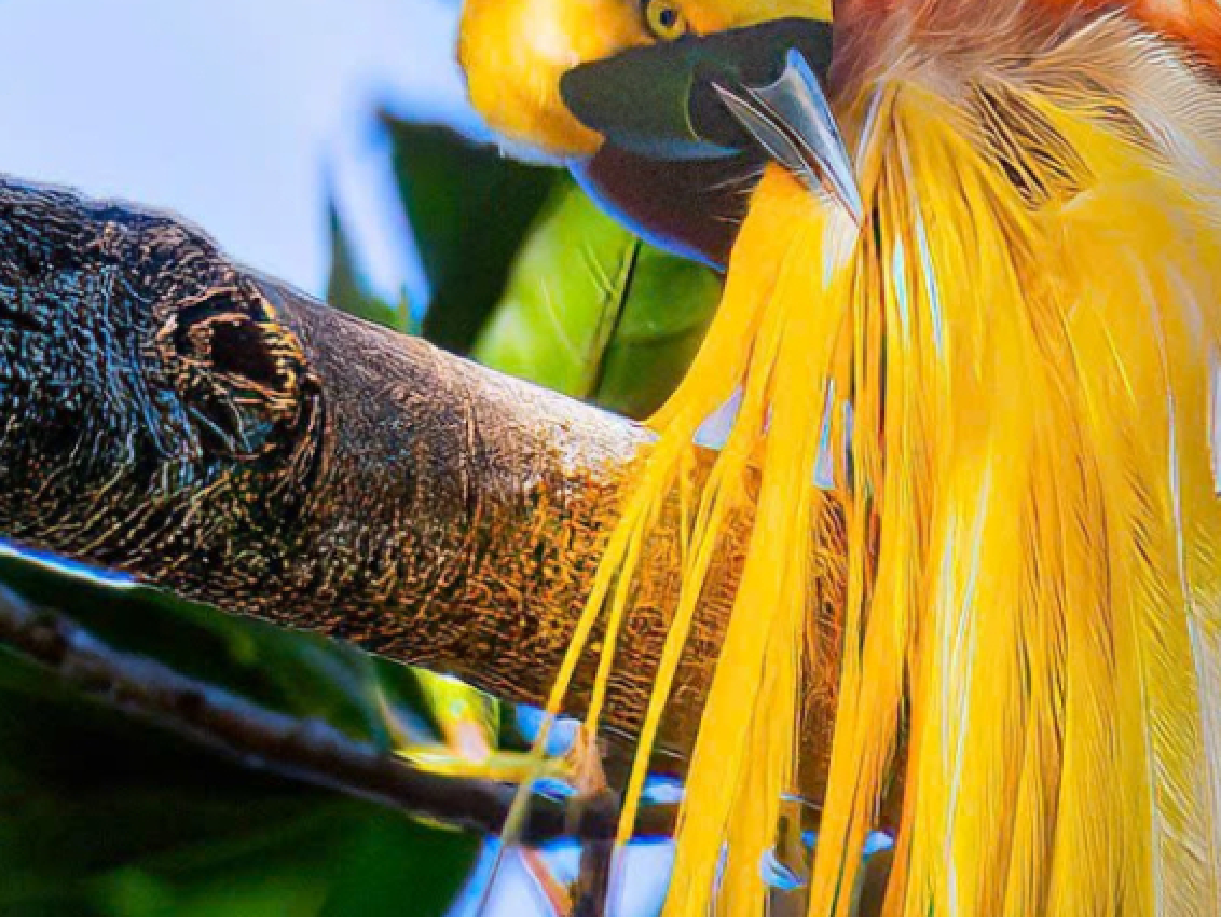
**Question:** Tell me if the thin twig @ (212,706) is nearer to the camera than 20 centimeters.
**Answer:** no

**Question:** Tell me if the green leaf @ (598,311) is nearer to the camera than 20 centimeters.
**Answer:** no

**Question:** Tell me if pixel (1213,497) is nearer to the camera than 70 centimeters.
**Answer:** yes

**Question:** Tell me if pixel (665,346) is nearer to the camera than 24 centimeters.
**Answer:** no

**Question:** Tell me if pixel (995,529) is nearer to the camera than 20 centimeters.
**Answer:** no

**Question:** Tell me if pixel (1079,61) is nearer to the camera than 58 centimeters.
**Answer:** yes

